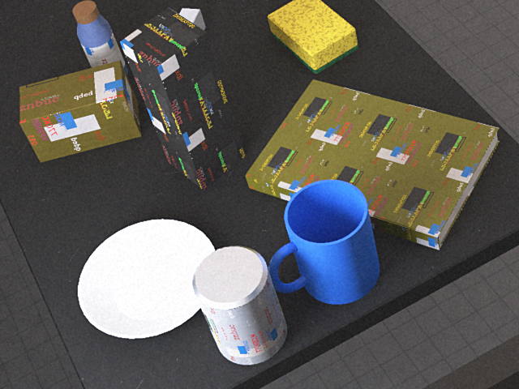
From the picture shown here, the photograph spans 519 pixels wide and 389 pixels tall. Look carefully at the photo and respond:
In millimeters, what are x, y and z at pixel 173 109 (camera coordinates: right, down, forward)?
(-92, -91, 1136)

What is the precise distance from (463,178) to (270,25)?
1.205 feet

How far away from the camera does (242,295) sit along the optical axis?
0.992 meters

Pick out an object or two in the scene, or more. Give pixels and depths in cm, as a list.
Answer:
- box [79,111]: 126.8 cm

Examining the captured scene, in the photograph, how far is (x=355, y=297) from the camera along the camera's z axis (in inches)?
42.94

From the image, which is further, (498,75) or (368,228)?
(498,75)

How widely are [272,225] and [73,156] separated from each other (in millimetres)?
293

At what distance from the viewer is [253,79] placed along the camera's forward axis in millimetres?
1339

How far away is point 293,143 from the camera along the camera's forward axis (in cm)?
122.4

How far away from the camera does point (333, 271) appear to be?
1.052 meters

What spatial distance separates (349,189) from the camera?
1065mm

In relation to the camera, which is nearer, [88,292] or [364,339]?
[88,292]

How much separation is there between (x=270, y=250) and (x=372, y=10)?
39.5 cm

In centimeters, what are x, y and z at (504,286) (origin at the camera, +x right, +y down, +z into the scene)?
(49.9, 18.7, 215.9)

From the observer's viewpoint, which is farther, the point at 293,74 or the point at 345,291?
the point at 293,74

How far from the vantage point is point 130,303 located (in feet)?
3.763

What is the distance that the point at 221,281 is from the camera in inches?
39.66

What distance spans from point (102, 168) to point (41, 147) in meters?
0.081
